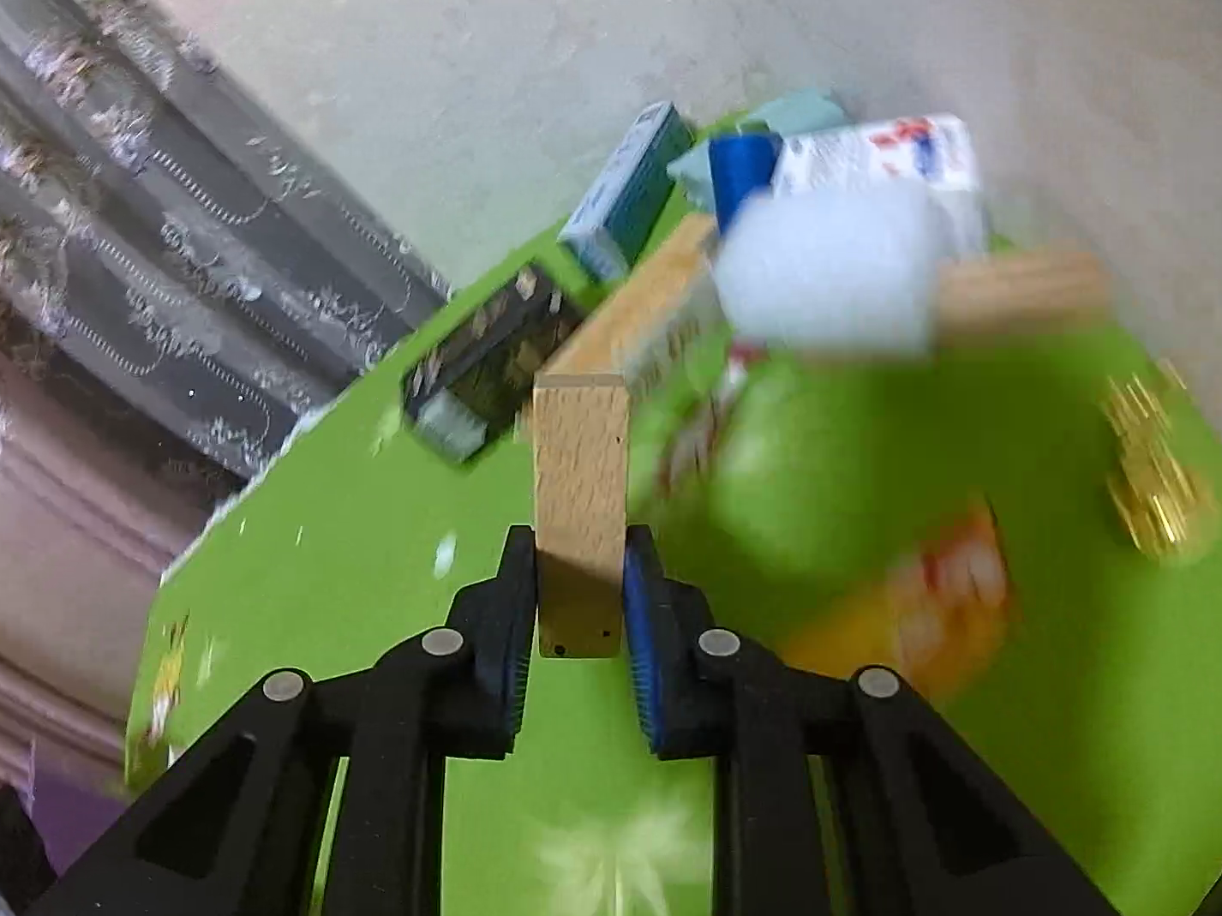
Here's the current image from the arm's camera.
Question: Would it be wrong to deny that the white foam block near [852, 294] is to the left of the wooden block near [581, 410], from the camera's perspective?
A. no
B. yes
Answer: A

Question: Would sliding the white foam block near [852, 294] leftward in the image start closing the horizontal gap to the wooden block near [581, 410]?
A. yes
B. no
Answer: A

